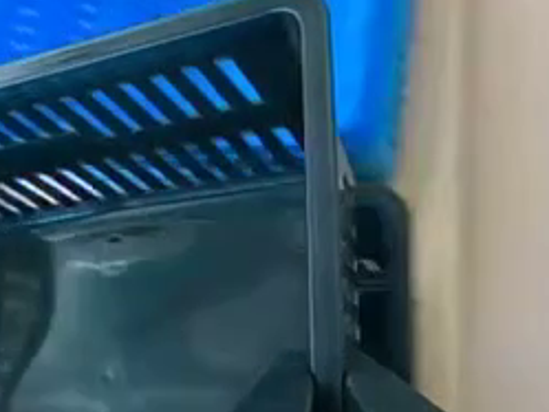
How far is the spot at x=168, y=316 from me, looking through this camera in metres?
0.165 meters

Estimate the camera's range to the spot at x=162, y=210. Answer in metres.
0.174 meters

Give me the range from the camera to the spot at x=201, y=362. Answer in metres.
0.158 meters

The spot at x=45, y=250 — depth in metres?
0.185 meters

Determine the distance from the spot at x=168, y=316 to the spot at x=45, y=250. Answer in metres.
0.043 meters

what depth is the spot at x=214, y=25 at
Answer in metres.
0.123 meters

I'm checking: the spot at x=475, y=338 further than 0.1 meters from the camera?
Yes

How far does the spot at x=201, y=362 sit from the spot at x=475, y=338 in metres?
0.161 meters

